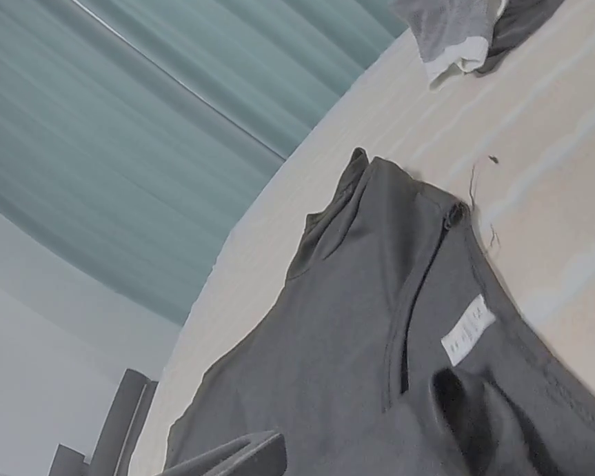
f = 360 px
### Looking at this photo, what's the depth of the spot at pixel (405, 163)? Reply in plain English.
Maybe 14 in.

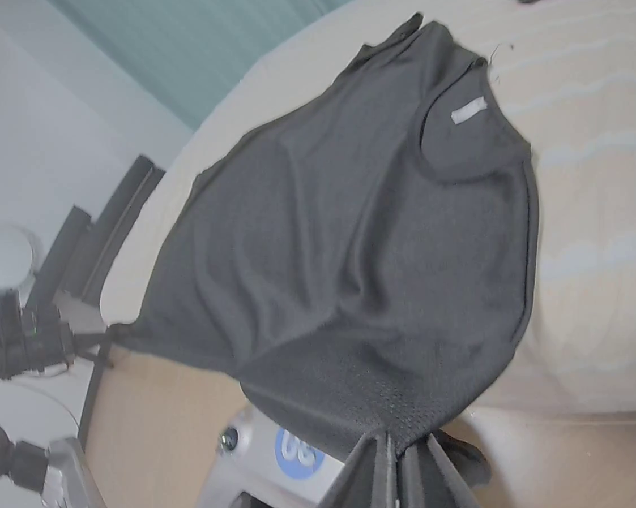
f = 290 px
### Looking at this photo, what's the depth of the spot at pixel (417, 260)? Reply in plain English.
Maybe 7 in.

